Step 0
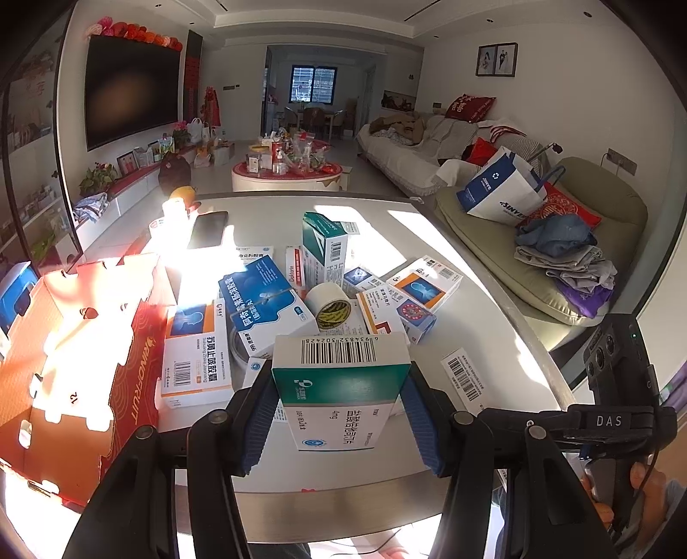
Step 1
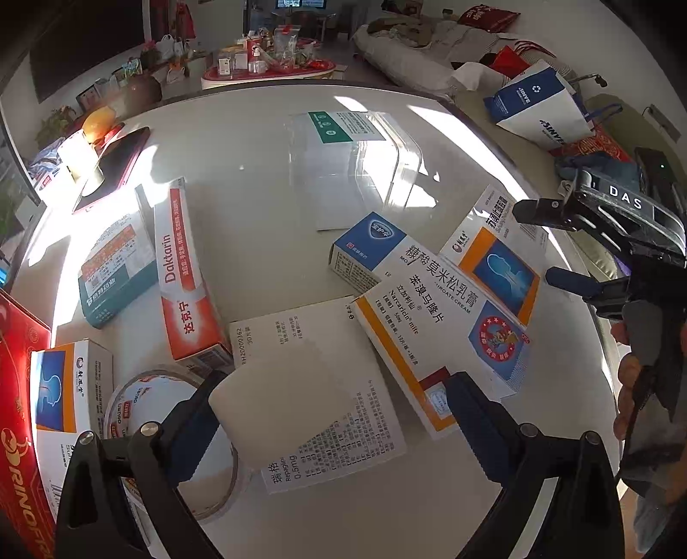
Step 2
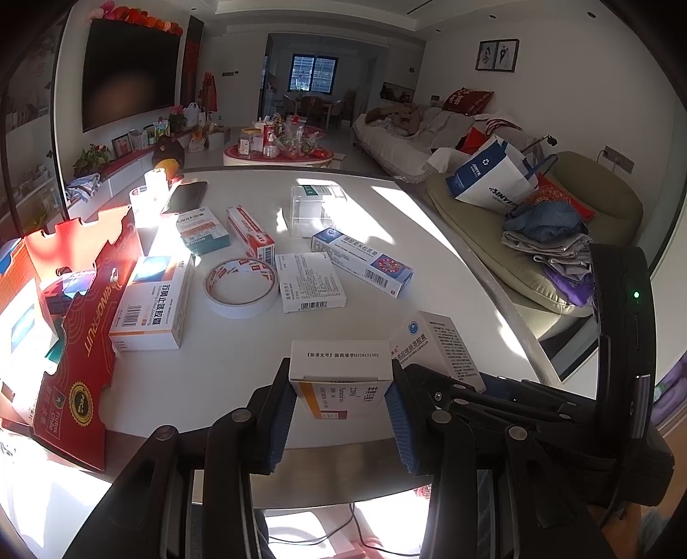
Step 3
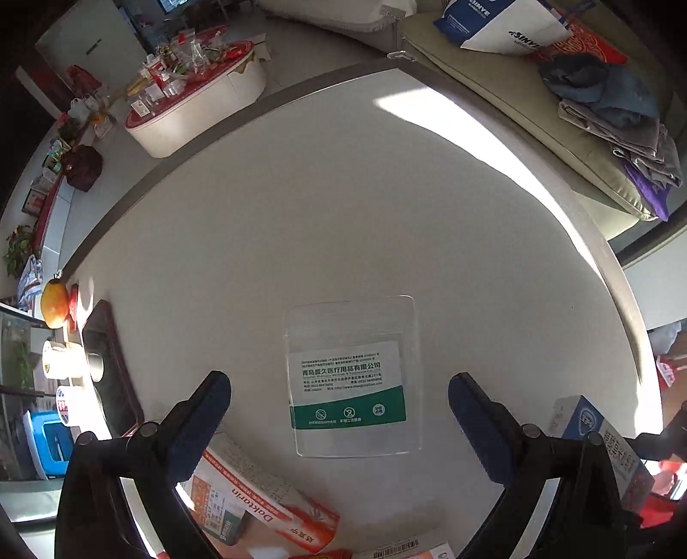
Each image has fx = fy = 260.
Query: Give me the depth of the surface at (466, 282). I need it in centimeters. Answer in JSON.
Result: {"result_cm": 18.6}
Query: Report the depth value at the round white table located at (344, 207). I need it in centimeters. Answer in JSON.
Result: {"result_cm": 21.4}
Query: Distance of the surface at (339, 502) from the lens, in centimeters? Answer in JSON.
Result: {"result_cm": 15.4}
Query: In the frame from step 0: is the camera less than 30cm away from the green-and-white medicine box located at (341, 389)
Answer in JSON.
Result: {"result": true}
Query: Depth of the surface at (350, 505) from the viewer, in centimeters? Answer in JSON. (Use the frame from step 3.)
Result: {"result_cm": 15.3}
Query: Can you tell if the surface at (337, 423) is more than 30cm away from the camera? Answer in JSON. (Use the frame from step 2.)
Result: {"result": false}
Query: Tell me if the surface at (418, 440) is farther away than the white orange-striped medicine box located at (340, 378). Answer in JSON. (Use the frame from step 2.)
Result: {"result": false}
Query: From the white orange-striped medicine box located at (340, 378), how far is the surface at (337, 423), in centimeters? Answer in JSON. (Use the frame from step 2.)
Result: {"result_cm": 12.9}
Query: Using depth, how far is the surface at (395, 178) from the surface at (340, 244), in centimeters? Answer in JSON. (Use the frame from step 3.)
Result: {"result_cm": 8.2}
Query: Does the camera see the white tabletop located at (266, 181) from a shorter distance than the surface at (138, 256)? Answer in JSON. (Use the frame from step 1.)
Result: {"result": false}
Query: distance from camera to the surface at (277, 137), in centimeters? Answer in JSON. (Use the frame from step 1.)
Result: {"result_cm": 24.9}
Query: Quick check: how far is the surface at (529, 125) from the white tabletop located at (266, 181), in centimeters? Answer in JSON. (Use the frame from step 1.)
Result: {"result_cm": 91.5}
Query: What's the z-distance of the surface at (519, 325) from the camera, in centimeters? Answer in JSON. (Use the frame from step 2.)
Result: {"result_cm": 32.8}
